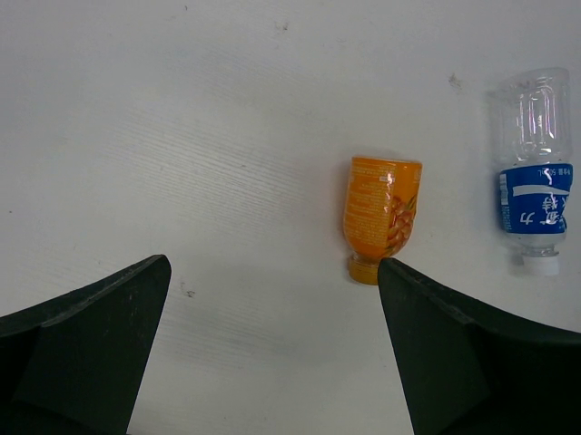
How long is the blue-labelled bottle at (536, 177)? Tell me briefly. I'd put the blue-labelled bottle at (536, 177) at 0.206 m.
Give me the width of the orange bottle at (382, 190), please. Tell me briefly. Close to 0.058 m.
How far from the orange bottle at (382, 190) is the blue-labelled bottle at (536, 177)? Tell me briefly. Straight line: 0.170 m.
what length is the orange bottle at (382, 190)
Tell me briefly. Around 0.114 m, longest side.
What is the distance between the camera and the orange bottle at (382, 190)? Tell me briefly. Somewhere near 0.295 m.
